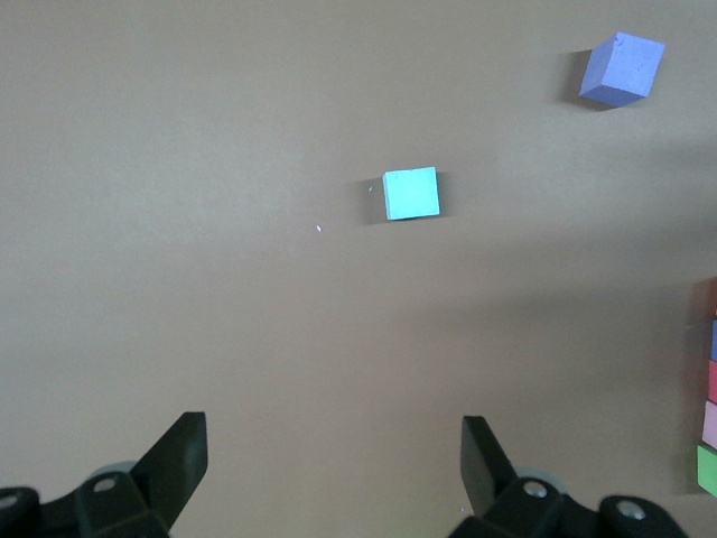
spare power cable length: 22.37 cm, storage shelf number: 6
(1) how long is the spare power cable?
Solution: 22.37 cm
(2) does the camera sit more than 16 in from point (476,72)
Solution: yep
(3) The cyan block at (411,194) is how far from the camera?
Solution: 21.2 in
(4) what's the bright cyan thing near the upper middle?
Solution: It's a small cyan block.
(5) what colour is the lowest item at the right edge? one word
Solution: Green
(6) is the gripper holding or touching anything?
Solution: no, nothing
